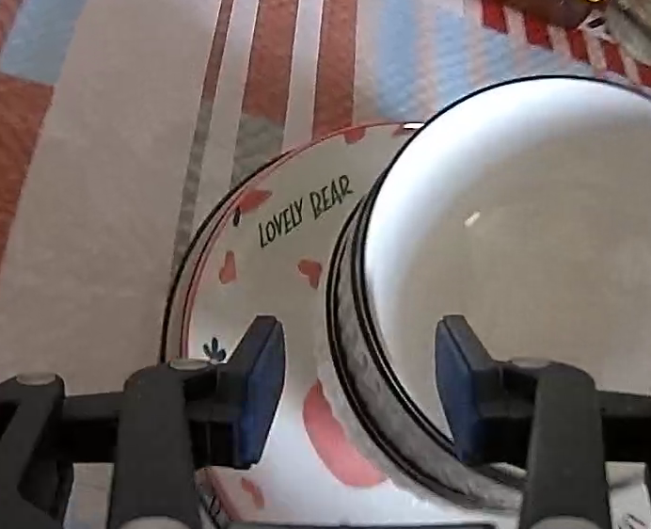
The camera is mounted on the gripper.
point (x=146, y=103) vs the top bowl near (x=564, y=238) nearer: the top bowl near (x=564, y=238)
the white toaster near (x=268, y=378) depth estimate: no white toaster visible
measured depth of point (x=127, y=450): 8.0 cm
